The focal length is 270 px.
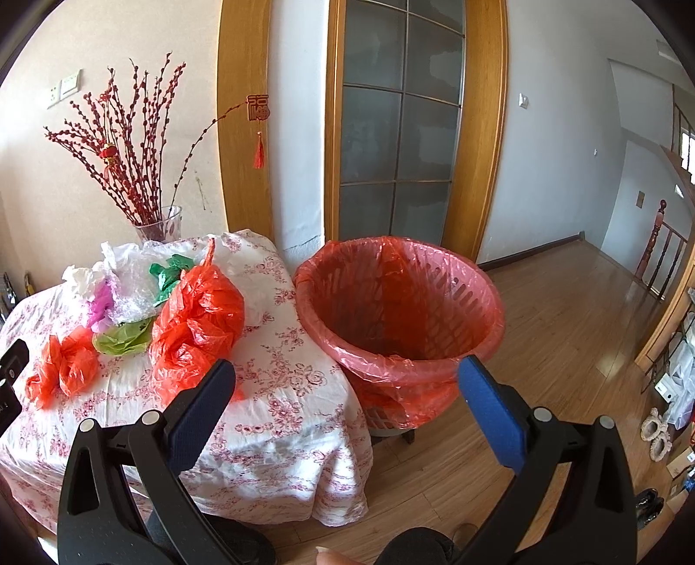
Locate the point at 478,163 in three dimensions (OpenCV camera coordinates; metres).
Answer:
(0.758, -0.685, 1.306)

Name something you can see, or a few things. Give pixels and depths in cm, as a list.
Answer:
- bigger orange bag [196, 322]: 21.8 cm
- thin red bag [404, 374]: 23.3 cm
- bin [398, 322]: 51.6 cm

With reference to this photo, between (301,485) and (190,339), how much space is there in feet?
0.77

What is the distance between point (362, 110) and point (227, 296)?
47.72 inches

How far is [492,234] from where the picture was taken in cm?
155.2

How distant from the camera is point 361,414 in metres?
0.25

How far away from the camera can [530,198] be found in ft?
5.12

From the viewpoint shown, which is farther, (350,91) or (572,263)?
(572,263)

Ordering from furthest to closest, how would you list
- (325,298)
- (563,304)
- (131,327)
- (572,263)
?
(572,263), (563,304), (325,298), (131,327)

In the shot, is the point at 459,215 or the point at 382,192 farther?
the point at 459,215

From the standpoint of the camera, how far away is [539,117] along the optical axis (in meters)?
1.19

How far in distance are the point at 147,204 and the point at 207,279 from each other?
42.0 cm

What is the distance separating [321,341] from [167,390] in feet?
0.53

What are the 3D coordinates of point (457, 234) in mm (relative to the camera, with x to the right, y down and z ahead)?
(718, -313, 1615)

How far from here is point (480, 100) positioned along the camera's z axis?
44.00 inches

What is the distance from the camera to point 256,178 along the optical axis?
800 mm

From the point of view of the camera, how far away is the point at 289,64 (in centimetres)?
63.4

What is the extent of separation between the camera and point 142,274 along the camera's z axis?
0.915 feet
